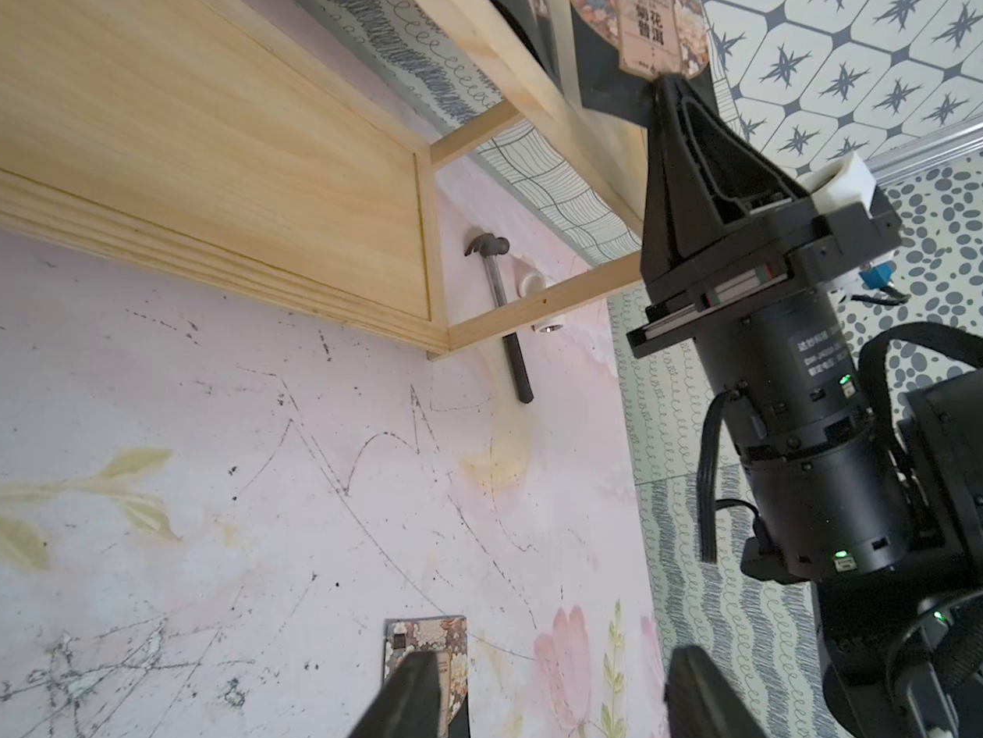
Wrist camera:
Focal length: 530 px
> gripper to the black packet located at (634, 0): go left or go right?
right
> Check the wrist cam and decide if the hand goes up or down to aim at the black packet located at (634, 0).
up
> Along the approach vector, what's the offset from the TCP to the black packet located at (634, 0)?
roughly 21.1 centimeters
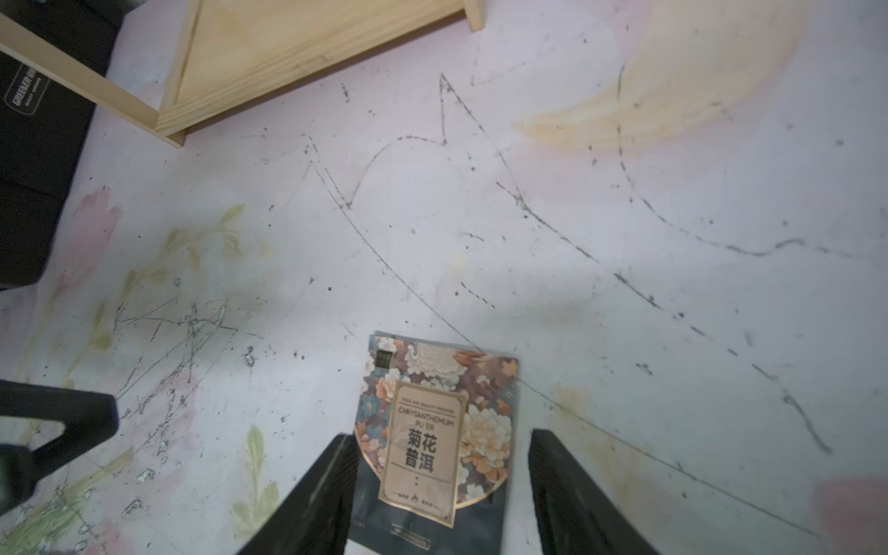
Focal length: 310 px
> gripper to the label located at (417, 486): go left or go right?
left
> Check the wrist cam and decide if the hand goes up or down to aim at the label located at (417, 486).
down
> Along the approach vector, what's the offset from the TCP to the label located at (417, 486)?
roughly 2.4 centimeters
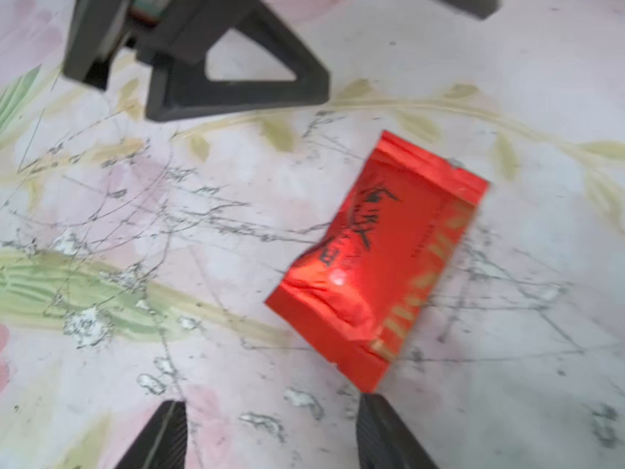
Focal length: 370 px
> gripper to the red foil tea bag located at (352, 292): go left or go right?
right
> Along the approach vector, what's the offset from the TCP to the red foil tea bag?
roughly 6.2 centimeters
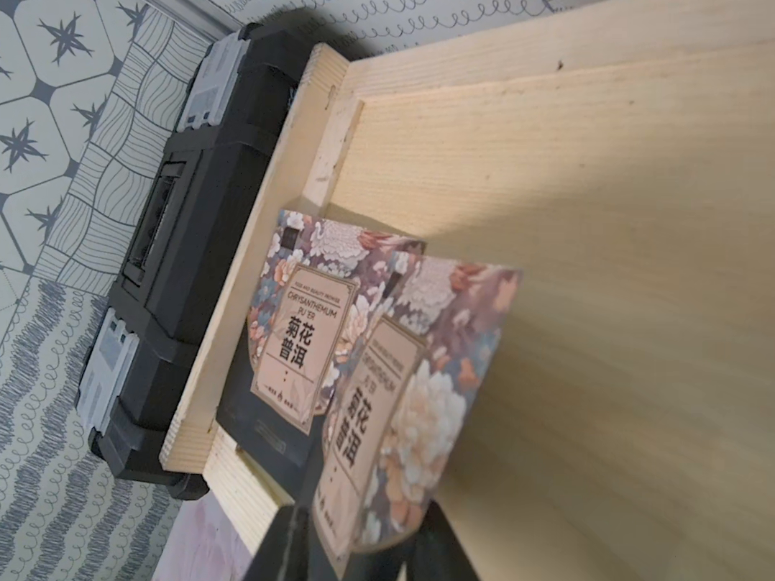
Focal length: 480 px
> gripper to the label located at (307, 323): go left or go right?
left
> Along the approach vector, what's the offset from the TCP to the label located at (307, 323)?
roughly 8.4 centimeters
